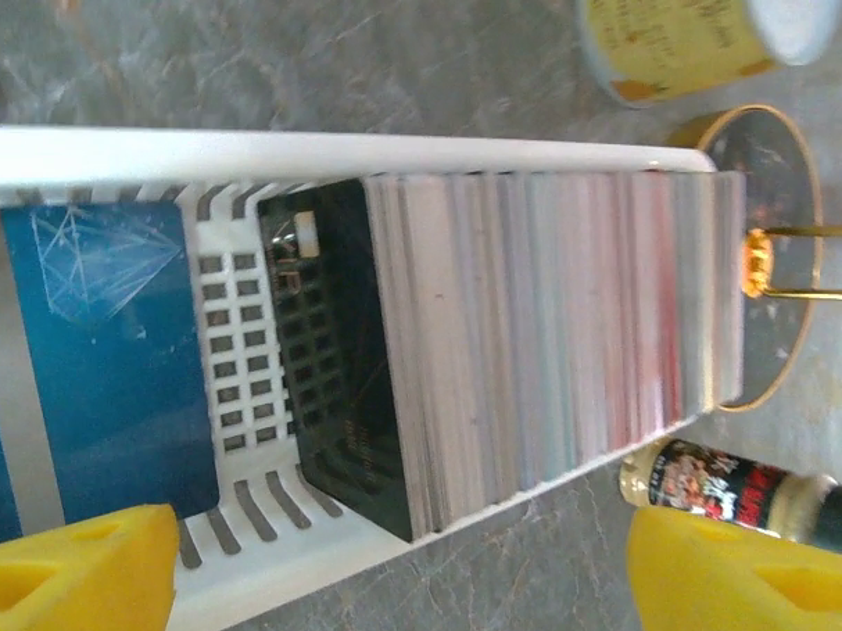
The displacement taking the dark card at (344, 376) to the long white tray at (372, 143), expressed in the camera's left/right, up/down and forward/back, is 0.7 centimeters to the right, 5.6 centimeters up and 0.6 centimeters back.
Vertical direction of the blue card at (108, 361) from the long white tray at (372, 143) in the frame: down
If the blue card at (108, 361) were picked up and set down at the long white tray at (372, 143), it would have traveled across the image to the right.
